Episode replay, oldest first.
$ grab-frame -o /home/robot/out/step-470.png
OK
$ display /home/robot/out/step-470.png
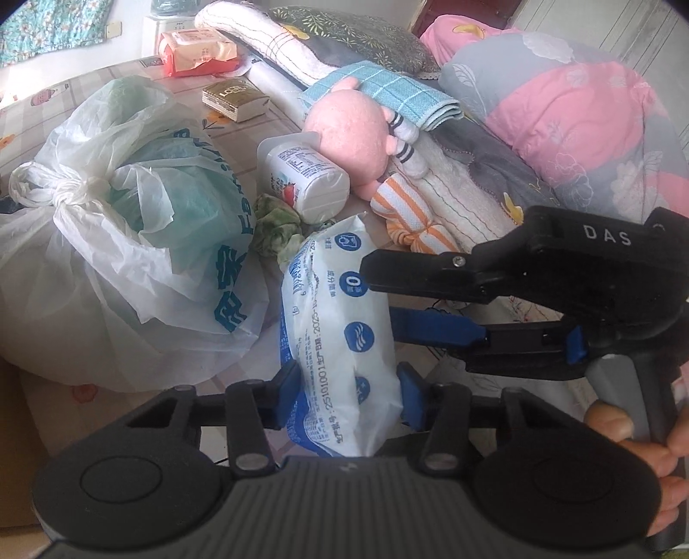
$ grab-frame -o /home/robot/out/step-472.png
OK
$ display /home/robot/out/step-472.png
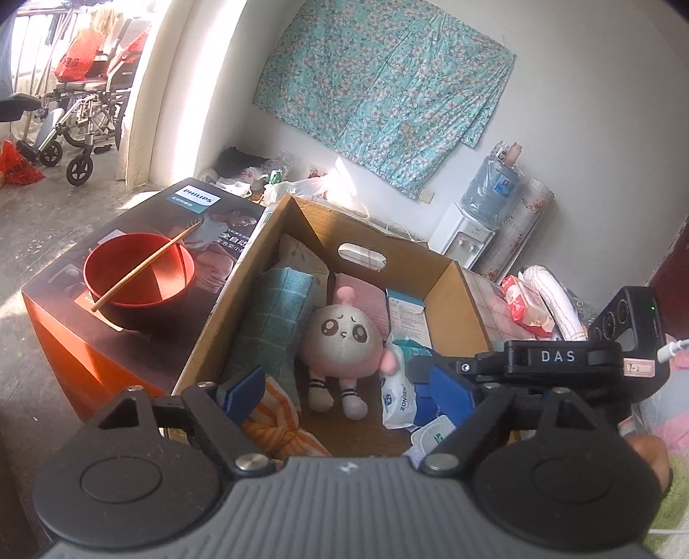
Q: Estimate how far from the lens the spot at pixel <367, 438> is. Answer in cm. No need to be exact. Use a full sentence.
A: From where the picture was taken, the spot at pixel <367, 438> is about 32cm away.
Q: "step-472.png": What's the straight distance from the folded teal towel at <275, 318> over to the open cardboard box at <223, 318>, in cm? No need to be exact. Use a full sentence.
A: A string stretched from the folded teal towel at <275, 318> to the open cardboard box at <223, 318> would measure 7cm.
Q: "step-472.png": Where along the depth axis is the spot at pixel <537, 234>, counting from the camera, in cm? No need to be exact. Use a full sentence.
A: The spot at pixel <537, 234> lies at roughly 202cm from the camera.
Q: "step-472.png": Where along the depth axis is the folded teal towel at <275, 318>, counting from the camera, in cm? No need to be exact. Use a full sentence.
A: Relative to the camera, the folded teal towel at <275, 318> sits at a depth of 31cm.
